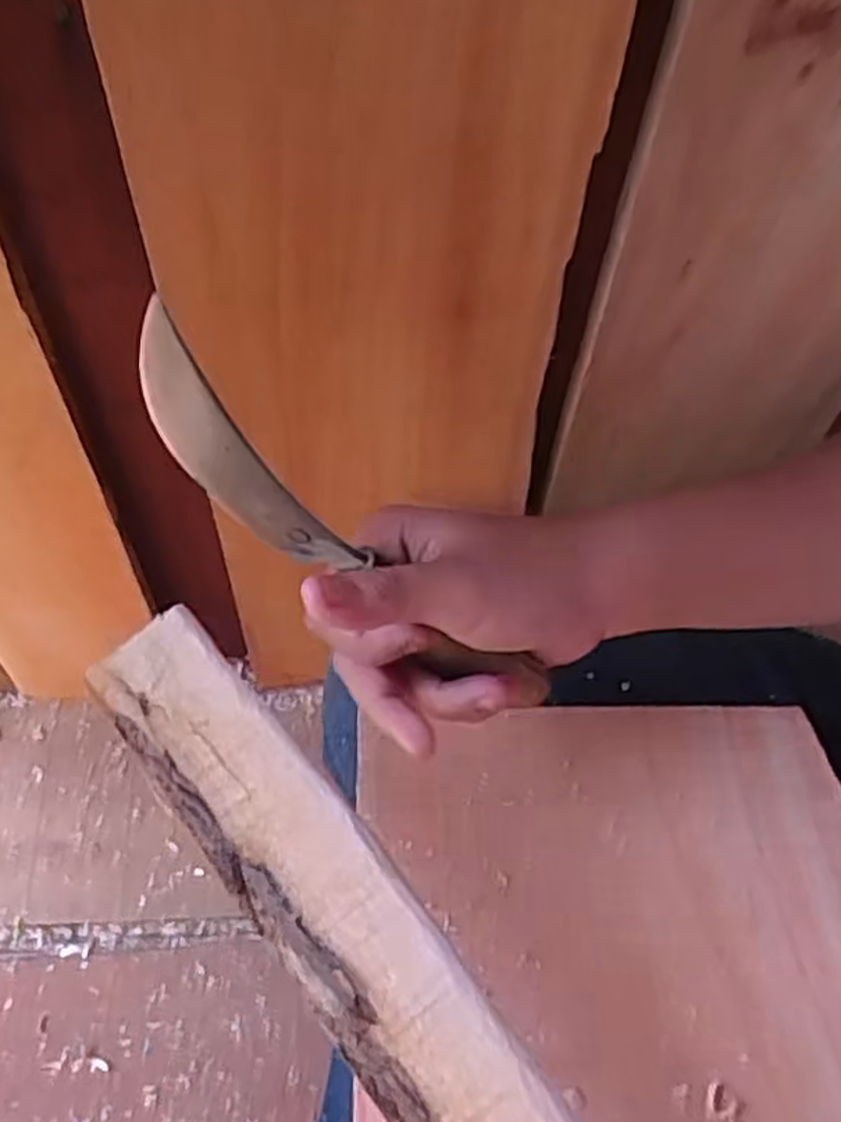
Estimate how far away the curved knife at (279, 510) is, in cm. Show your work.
Edges: (146, 309), (542, 695)
Actual span across the line of sight ~ 17.3 cm
Span in the image = sqrt((542 - 146)**2 + (695 - 309)**2) = 553 px
Focal length ~ 880 px
Distance from the camera = focal length * actual span / span in the image = 880 * 17.3 / 553 = 27.5 cm
